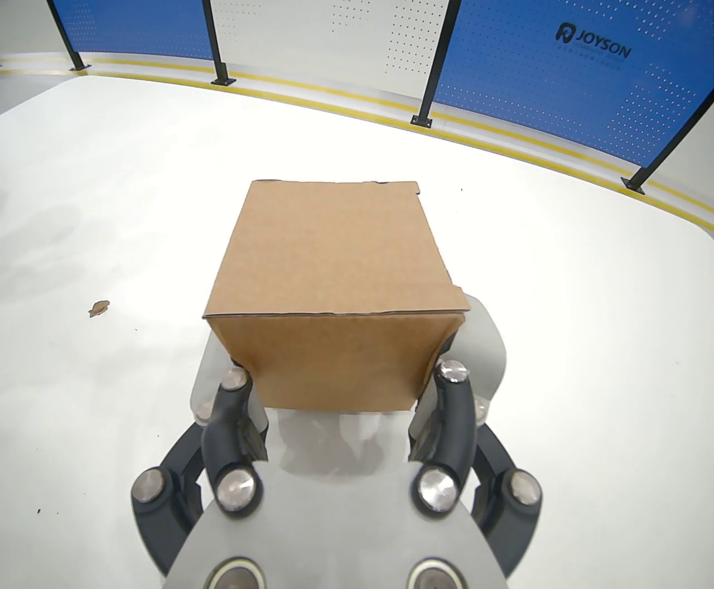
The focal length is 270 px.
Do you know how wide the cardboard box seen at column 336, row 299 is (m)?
0.078
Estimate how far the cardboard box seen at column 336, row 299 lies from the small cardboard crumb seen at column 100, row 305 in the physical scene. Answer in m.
0.199
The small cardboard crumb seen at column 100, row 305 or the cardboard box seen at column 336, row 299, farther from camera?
small cardboard crumb
